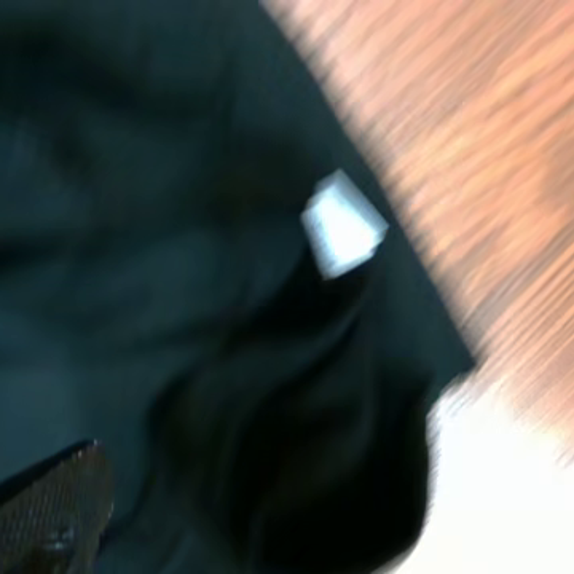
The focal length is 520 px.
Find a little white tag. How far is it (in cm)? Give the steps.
Pixel: (345, 224)
Edges: (316, 185), (362, 262)
Apparent size = √((362 - 316)² + (262 - 185)²) = 90 px
True size ≈ 3.7 cm
Distance from the camera = focal length · true size / apparent size = 520 · 3.7 / 90 = 21.4 cm
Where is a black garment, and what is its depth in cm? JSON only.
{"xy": [99, 141], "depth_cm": 19.7}
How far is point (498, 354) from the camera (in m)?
0.238
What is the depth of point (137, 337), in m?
0.211
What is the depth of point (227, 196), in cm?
20.8
